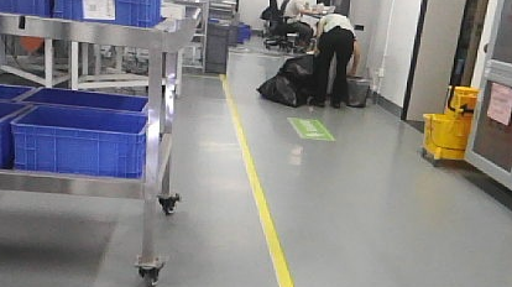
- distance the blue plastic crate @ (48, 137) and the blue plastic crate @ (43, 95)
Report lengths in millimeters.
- It comes to 523 mm.
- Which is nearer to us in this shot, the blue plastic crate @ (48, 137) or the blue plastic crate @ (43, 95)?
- That would be the blue plastic crate @ (48, 137).
